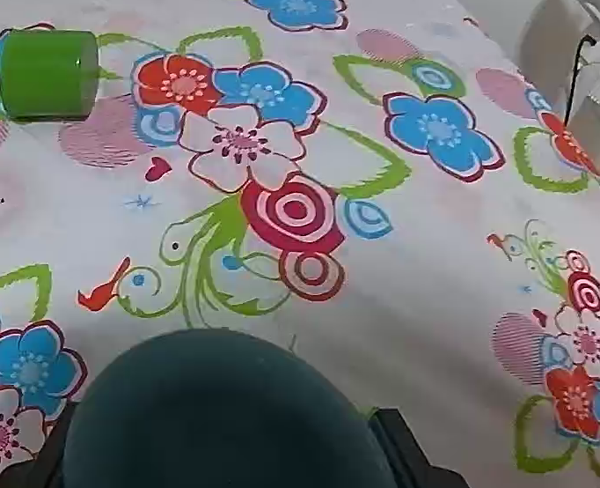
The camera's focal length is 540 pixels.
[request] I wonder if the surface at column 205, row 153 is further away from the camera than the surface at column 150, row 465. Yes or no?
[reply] Yes.
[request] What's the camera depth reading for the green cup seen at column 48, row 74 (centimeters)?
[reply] 25.6 cm.
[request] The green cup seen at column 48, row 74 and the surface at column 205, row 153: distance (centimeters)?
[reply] 9.7 cm.
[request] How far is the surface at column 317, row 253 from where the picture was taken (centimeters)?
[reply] 25.3 cm.
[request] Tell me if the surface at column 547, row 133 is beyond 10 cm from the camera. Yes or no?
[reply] Yes.
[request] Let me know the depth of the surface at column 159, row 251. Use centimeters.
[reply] 23.9 cm.
